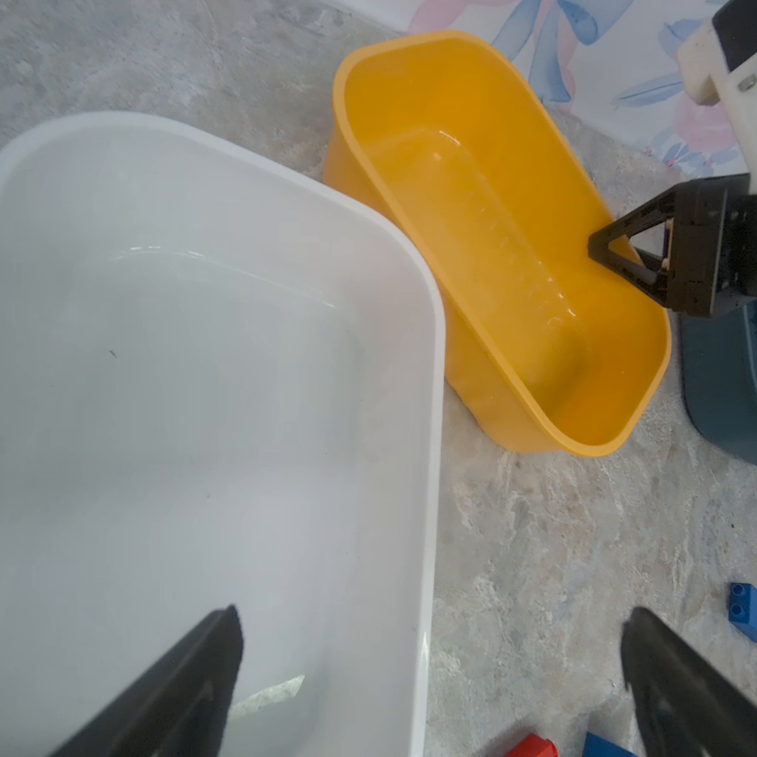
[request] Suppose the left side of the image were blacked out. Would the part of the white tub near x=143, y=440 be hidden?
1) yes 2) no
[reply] 1
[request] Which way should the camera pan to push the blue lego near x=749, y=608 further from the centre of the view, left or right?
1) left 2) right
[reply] 1
